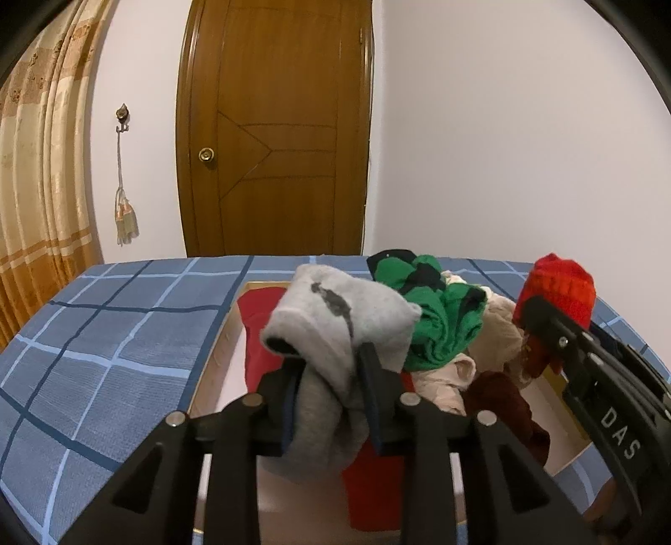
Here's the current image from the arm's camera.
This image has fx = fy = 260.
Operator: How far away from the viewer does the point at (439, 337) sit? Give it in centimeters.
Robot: about 13 cm
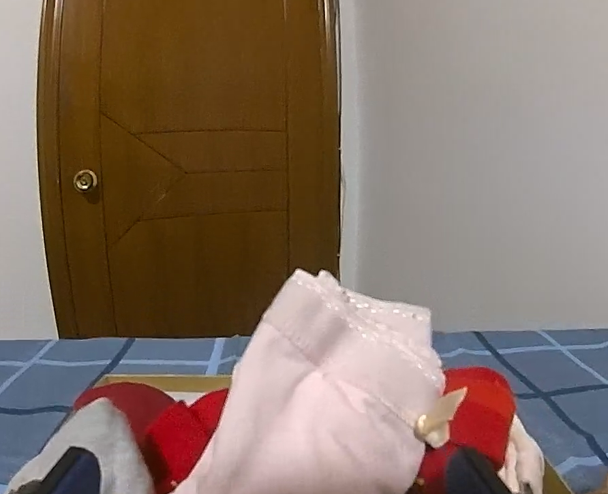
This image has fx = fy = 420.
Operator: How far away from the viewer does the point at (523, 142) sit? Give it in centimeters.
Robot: about 78 cm
